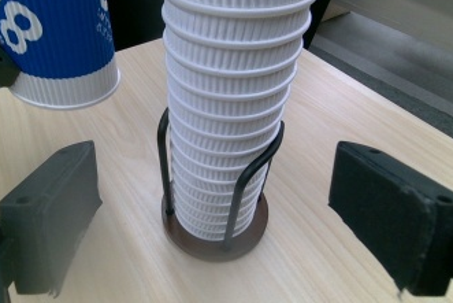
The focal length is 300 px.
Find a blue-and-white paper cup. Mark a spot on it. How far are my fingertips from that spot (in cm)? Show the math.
Where the fingertips would meet: pixel (210, 155), depth ≈ 11.2 cm
Blue-and-white paper cup: pixel (49, 6), depth ≈ 15.4 cm
Ahead = object depth - fingertip depth = 15.4 - 11.2 = 4.2 cm
Right of the fingertips ≈ -8.0 cm
Down from the fingertips ≈ -7.5 cm
Straight-line distance = √(ahead² + right² + down²) = √(4.2² + (-8.0)² + (-7.5)²) = 11.7 cm
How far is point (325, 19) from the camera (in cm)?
183.5
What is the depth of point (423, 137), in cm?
37.5
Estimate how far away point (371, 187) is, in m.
0.079
